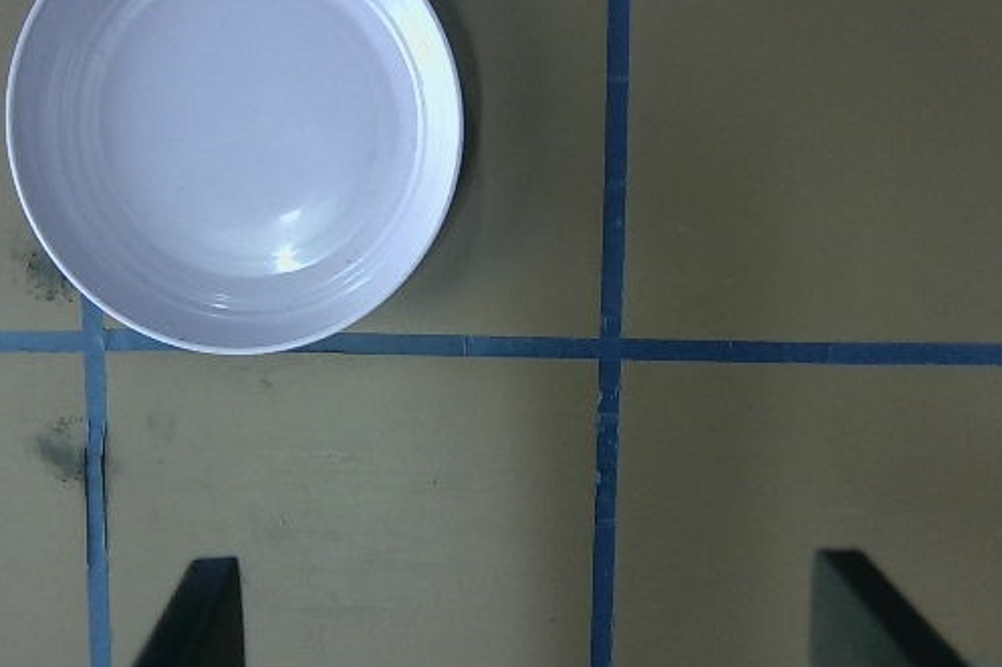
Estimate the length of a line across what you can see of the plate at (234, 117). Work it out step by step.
Actual size ≈ 19.7 cm
Opposite edges: (7, 120), (462, 120)
Size in the image = 462 - 7 = 455 px
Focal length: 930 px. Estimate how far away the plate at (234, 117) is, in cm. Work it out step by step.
Distance from the camera = focal length * actual size / size in the image = 930 * 19.7 / 455 = 40.3 cm
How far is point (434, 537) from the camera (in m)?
0.438
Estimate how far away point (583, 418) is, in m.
0.429
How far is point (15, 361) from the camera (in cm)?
44.1
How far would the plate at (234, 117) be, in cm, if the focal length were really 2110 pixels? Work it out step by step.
Distance from the camera = focal length * actual size / size in the image = 2110 * 19.7 / 455 = 91.4 cm
